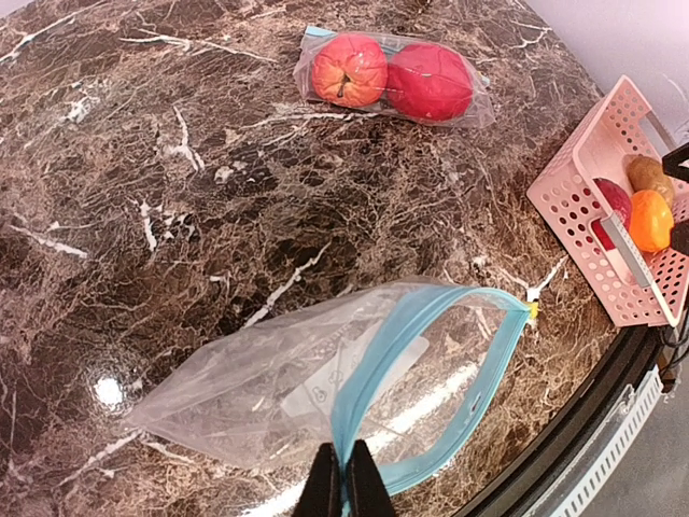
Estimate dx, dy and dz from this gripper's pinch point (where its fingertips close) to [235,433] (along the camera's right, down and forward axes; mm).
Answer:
(-67, 59, 124)

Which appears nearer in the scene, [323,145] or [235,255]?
[235,255]

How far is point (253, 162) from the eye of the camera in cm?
28.2

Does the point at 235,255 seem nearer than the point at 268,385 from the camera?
No

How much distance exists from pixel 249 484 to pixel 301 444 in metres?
0.048

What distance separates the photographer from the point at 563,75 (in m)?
0.440

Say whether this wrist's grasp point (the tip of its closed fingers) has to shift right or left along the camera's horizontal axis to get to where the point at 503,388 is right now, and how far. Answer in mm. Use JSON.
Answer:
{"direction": "right", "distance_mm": 141}

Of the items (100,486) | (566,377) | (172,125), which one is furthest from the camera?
(566,377)

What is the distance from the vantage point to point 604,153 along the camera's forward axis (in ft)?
1.327

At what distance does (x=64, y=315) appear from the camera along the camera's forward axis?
0.216 metres

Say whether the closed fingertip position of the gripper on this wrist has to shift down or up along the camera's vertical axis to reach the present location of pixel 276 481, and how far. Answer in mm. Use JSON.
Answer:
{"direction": "down", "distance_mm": 99}

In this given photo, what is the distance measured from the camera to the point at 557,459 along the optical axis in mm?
272

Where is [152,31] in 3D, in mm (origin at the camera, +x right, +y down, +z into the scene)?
(-186, -232, 295)

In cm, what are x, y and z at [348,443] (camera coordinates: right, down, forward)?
(0.3, 4.4, 8.2)

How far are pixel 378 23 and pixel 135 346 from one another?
40.7 centimetres

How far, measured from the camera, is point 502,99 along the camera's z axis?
1.237ft

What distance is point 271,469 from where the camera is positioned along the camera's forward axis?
0.736ft

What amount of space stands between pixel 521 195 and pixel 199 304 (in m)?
0.315

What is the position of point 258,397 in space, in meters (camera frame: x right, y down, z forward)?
(-0.049, 0.090, 0.225)

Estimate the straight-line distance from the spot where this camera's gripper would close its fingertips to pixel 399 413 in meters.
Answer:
0.181

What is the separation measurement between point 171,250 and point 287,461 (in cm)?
17.0

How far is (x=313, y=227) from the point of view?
0.914 ft

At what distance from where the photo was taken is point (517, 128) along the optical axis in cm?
36.9

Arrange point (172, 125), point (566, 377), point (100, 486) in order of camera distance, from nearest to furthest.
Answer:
point (100, 486)
point (172, 125)
point (566, 377)

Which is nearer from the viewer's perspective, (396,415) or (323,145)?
(396,415)

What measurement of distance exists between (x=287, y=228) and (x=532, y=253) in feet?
0.763

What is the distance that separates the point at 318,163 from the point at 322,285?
101 mm
